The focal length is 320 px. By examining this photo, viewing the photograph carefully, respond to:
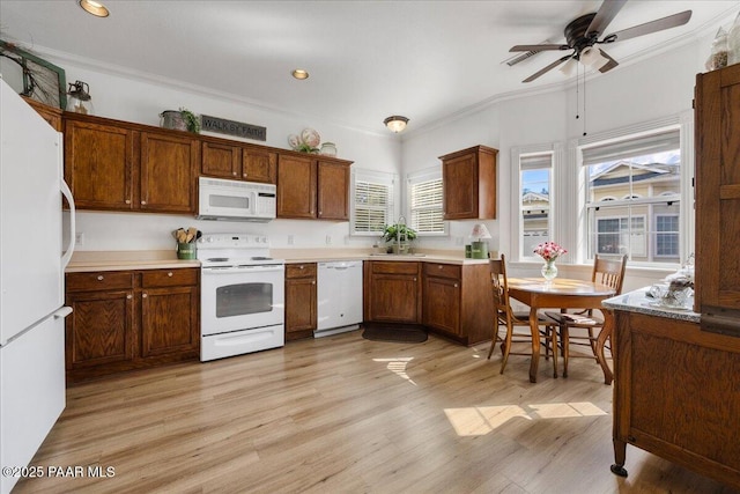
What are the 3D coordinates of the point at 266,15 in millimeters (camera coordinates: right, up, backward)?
(-801, 1789, -2471)

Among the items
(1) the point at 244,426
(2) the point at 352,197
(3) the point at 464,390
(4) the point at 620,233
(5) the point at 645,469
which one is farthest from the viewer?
(2) the point at 352,197

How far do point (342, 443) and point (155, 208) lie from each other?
111 inches

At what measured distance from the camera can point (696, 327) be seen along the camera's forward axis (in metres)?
1.37

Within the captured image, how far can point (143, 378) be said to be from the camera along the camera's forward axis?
2.71m

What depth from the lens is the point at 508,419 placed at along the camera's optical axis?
2104 mm

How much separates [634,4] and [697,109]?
62.6 inches

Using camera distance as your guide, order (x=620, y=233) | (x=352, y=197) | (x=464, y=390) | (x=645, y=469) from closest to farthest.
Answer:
(x=645, y=469) → (x=464, y=390) → (x=620, y=233) → (x=352, y=197)

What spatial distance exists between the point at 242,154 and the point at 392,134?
99.2 inches

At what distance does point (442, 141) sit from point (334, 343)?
3160mm

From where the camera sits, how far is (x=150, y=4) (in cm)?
235

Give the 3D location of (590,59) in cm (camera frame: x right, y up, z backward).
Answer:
(173, 147, -251)

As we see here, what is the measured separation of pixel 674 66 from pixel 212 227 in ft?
15.9

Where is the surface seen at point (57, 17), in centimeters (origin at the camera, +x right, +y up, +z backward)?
(-245, 179, -250)

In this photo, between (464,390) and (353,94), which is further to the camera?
(353,94)

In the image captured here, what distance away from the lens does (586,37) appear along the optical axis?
2.41 metres

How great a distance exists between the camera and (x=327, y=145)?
172 inches

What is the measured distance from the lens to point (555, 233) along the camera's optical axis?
368 cm

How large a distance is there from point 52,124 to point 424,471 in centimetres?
371

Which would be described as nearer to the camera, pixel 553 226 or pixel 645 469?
pixel 645 469

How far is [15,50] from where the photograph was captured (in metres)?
2.53

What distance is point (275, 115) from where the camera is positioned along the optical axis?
13.8 ft

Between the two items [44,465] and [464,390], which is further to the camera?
[464,390]
